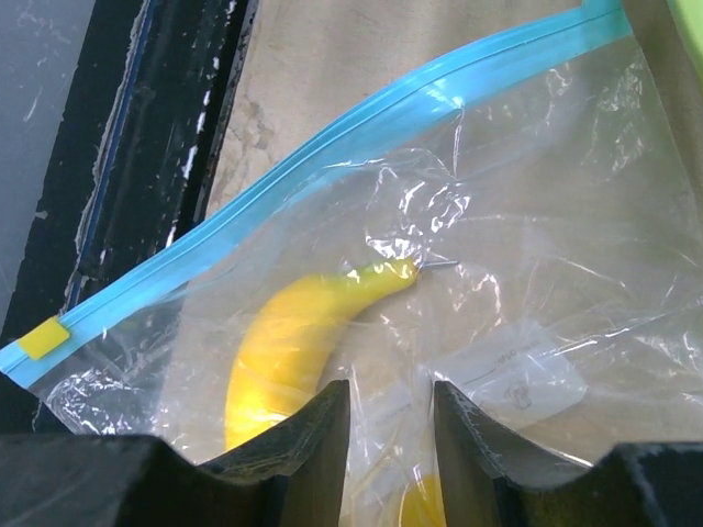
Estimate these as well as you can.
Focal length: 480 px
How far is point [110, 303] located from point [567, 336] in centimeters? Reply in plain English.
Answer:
My estimate is 17.5 centimeters.
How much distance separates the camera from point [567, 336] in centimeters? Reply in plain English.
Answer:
Roughly 17.0 centimeters.
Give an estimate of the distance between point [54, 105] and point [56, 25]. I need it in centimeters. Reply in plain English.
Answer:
About 5.9 centimeters.
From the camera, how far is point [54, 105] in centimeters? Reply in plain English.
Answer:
Point [54, 105] sits about 32.3 centimeters away.
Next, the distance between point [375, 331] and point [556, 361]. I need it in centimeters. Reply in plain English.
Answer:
About 7.4 centimeters.
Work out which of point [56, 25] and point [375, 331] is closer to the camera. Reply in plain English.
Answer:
That's point [375, 331].
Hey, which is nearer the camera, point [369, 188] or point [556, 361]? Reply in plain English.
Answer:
Looks like point [556, 361].
